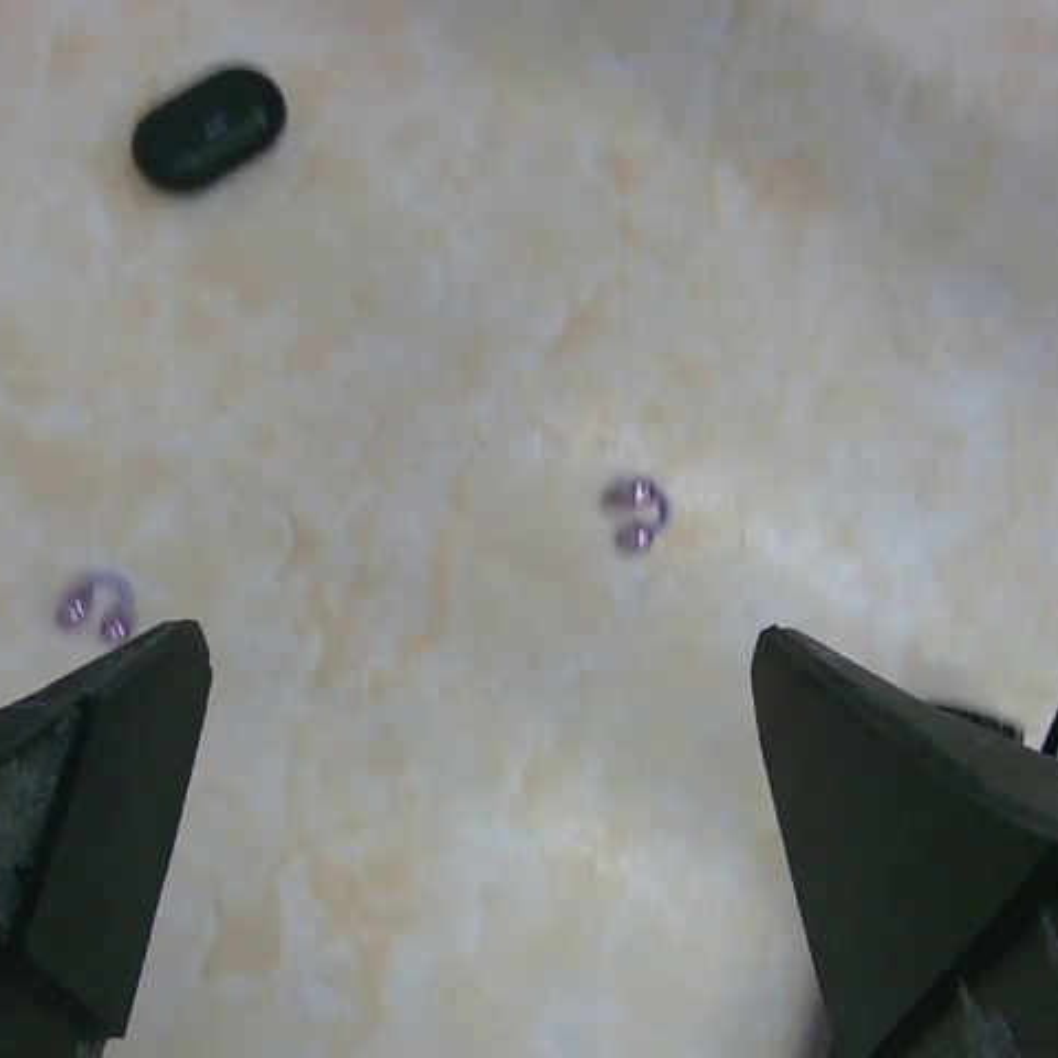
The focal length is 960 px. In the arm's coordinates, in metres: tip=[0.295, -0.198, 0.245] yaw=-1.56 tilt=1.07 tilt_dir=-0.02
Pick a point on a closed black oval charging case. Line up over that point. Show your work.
Closed black oval charging case: at (208, 124)
Where the gripper would land: (437, 696)
Offset right in the image ≈ -0.095 m
Offset up in the image ≈ 0.225 m
Image right, in the arm's axes = (cos(yaw), sin(yaw)) = (cos(-1.56), sin(-1.56)) = (0.011, -1.000)
Image up, in the arm's axes = (-sin(yaw), cos(yaw)) = (1.000, 0.011)
Move = offset right * image right + offset up * image up = -0.095 * (0.011, -1.000) + 0.225 * (1.000, 0.011) = (0.224, 0.097) m
Target = tip + move = (0.295, -0.198) + (0.224, 0.097) = (0.519, -0.101) m
Distance to move = sqrt(0.224^2 + 0.097^2) = 0.244 m
Already lined up (within 0.02 m)? 0.244 >= 0.02, so no
